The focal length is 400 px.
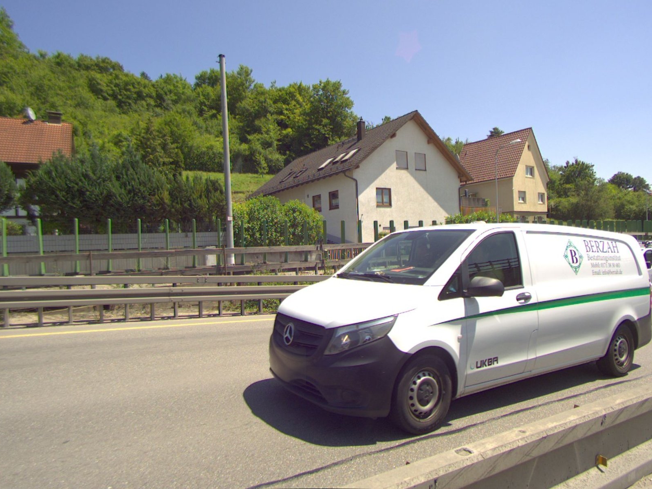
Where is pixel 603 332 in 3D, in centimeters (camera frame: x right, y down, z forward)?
(337, 103, 490)

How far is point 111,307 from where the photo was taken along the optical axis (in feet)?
29.2

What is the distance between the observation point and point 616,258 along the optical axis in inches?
209

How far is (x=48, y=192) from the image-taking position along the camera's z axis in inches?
585

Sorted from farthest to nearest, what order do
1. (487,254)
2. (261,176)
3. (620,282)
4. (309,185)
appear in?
(261,176), (309,185), (487,254), (620,282)

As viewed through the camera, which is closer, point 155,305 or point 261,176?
point 155,305

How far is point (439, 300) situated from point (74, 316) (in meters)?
7.56

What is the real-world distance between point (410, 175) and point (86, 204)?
22.2 metres

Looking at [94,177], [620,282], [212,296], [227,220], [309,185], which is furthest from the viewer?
[309,185]

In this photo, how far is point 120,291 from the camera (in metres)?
8.18

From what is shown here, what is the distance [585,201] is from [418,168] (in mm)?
53256

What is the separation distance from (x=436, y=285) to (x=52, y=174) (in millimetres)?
15876

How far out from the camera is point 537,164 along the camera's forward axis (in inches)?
1778

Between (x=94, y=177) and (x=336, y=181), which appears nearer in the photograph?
(x=94, y=177)

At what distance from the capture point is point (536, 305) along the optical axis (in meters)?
4.21

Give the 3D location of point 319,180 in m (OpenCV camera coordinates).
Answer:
(-0.52, -4.72, 30.68)

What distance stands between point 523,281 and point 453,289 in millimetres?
772

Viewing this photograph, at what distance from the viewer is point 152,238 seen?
17.3 metres

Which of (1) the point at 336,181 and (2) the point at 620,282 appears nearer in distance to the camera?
(2) the point at 620,282

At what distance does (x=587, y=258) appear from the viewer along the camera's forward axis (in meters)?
4.95

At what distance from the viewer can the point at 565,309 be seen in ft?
14.8

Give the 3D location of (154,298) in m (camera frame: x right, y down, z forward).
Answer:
(-3.62, 1.10, 8.44)

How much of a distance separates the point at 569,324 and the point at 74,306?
29.7ft
